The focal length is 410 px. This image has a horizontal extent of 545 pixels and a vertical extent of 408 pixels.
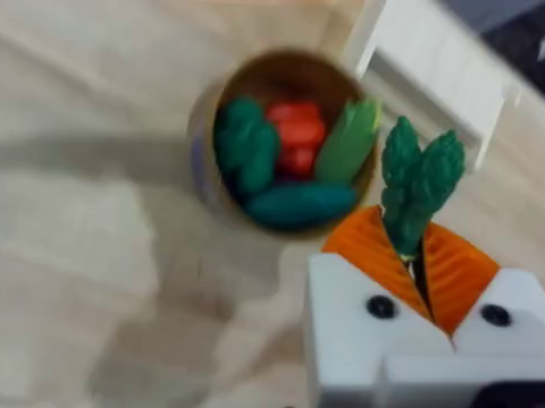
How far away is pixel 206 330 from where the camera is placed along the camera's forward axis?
0.375 m

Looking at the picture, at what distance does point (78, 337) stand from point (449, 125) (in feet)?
1.338

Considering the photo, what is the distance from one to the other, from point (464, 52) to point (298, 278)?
0.295 metres

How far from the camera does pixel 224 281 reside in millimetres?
382

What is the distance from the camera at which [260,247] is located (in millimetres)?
397

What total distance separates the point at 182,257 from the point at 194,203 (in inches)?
1.93

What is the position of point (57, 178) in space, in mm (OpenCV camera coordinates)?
(-166, -20, 329)

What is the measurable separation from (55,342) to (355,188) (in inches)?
10.42

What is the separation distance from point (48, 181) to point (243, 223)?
154mm

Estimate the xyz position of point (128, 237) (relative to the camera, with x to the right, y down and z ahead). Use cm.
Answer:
(-11.9, 2.8, 35.0)

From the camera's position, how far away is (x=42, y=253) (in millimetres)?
325

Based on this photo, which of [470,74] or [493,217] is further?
[493,217]

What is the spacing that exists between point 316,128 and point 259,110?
0.194ft

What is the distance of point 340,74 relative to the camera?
0.318 meters

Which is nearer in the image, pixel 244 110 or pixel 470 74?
pixel 244 110

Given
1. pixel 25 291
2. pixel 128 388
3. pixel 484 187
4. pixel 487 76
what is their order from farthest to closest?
pixel 484 187, pixel 487 76, pixel 128 388, pixel 25 291

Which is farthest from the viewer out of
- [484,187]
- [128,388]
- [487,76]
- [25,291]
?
[484,187]

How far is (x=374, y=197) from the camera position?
44.9 cm

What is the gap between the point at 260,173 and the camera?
1.018 feet

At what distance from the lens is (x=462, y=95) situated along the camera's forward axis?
429 mm

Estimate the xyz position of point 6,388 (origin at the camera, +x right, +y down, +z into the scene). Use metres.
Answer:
(-0.198, 0.137, 0.316)

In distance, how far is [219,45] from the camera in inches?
14.87

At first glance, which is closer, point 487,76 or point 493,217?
point 487,76
